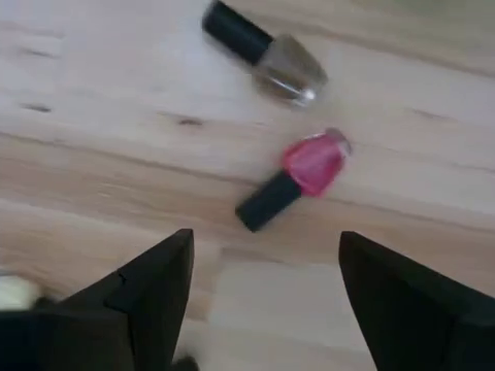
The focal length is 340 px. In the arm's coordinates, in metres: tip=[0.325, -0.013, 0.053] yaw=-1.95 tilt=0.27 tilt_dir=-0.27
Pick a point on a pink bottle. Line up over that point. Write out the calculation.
Pink bottle: at (296, 178)
Where the gripper would land: (261, 219)
Error right in the image ≈ 0.015 m
Error up in the image ≈ 0.019 m
Image right, in the arm's axes = (cos(yaw), sin(yaw)) = (cos(-1.95), sin(-1.95)) = (-0.370, -0.929)
Image up, in the arm's axes = (-sin(yaw), cos(yaw)) = (0.929, -0.370)
Move = error right · image right + error up · image up = 0.015 · (-0.370, -0.929) + 0.019 · (0.929, -0.370) = (0.012, -0.021) m
Target = tip + move = (0.325, -0.013) + (0.012, -0.021) = (0.337, -0.034) m
Length of the move = √(0.012² + (-0.021)²) = 0.024 m
Lined up before moving (within 0.02 m)? 0.024 ≥ 0.02, so no
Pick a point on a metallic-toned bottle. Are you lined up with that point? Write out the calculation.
Metallic-toned bottle: at (266, 54)
Where the gripper would land: (261, 219)
Error right in the image ≈ 0.001 m
Error up in the image ≈ 0.074 m
Image right, in the arm's axes = (cos(yaw), sin(yaw)) = (cos(-1.95), sin(-1.95)) = (-0.370, -0.929)
Image up, in the arm's axes = (-sin(yaw), cos(yaw)) = (0.929, -0.370)
Move = error right · image right + error up · image up = 0.001 · (-0.370, -0.929) + 0.074 · (0.929, -0.370) = (0.068, -0.028) m
Target = tip + move = (0.325, -0.013) + (0.068, -0.028) = (0.393, -0.041) m
Length of the move = √(0.068² + (-0.028)²) = 0.074 m
Lined up (within 0.02 m)? 0.074 ≥ 0.02, so no
